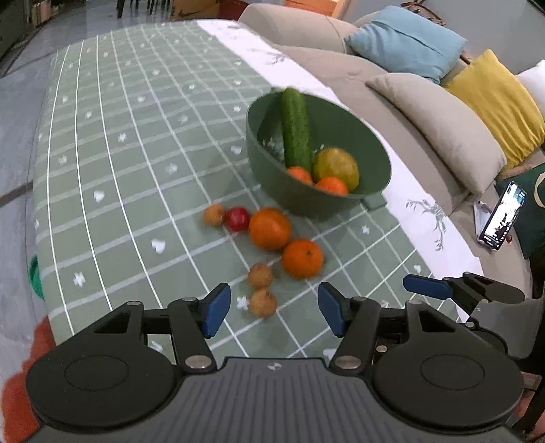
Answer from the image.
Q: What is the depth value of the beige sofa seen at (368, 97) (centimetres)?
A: approximately 58.0 cm
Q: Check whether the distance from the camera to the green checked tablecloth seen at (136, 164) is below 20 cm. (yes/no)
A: no
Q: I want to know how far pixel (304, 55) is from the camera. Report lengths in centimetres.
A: approximately 65.1 cm
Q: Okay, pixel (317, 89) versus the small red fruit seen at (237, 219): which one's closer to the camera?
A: the small red fruit seen at (237, 219)
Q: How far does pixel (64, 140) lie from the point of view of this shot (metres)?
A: approximately 0.273 m
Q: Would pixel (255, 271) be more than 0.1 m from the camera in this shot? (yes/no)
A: yes
